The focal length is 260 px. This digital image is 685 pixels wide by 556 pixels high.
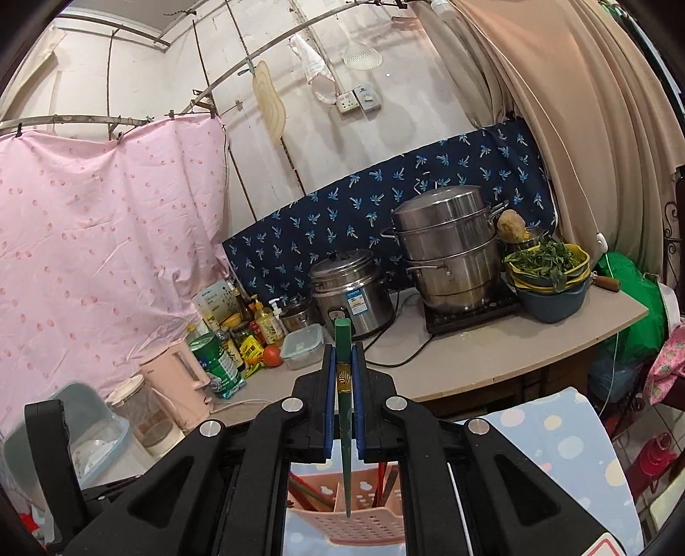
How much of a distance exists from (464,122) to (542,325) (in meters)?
0.872

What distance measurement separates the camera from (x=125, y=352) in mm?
610

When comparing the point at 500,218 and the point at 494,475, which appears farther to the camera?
the point at 500,218

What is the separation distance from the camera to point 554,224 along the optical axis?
712 mm

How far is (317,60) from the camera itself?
26.98 inches

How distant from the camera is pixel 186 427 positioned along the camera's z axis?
59.1 cm

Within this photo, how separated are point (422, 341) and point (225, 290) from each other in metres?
0.923

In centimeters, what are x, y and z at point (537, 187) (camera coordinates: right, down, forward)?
(69.1, -35.5, 71.1)

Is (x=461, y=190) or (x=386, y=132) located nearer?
(x=461, y=190)

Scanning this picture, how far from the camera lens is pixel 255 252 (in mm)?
1174

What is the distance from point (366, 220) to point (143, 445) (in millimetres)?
1071

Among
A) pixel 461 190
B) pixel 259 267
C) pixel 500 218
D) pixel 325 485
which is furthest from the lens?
pixel 259 267

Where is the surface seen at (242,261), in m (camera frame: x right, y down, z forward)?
(-0.493, -0.123, 1.212)

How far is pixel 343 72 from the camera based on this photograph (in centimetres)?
89.7

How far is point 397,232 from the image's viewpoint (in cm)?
73.2

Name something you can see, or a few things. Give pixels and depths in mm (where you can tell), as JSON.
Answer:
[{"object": "green chopstick", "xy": [344, 432], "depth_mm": 111}, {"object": "pink utensil holder", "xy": [364, 521]}]

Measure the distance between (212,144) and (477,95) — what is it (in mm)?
1199

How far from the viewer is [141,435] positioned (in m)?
0.508
